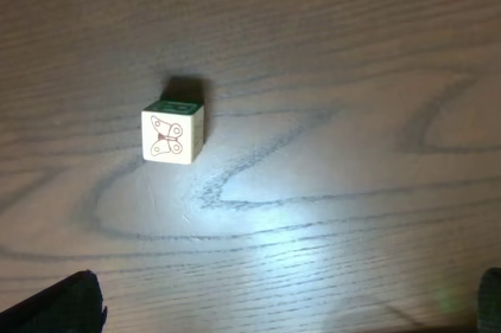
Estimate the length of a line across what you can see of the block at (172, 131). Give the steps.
Physical size ~ 3.8 cm
Edge pixels: (172, 101), (172, 162)
Size in the image = 162 - 101 = 61 px
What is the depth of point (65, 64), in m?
0.241
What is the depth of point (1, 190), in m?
0.275
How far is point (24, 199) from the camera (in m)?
0.277
